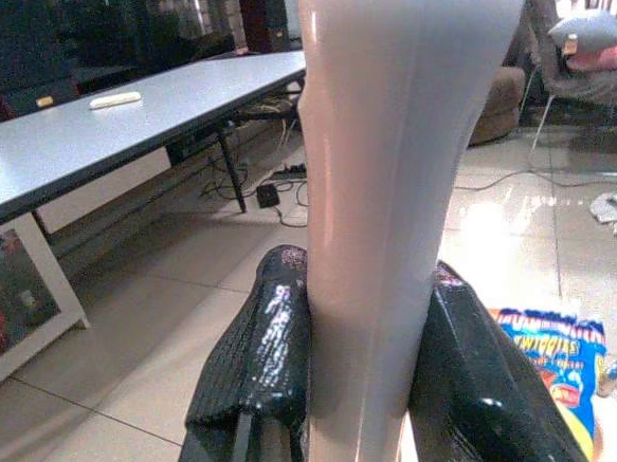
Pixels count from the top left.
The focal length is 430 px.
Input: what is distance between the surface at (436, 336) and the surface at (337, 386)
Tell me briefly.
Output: Around 0.8 inches.
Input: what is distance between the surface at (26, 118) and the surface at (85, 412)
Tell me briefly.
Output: Around 29.4 inches.
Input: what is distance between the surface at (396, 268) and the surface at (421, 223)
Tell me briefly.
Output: Around 0.3 inches.
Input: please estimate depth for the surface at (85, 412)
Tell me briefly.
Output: Depth: 40.8 inches.
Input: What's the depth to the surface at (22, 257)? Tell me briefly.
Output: 46.8 inches or so.
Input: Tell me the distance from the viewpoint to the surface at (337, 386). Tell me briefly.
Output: It's roughly 3.0 inches from the lens.
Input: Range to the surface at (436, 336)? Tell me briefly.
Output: About 2.9 inches from the camera.
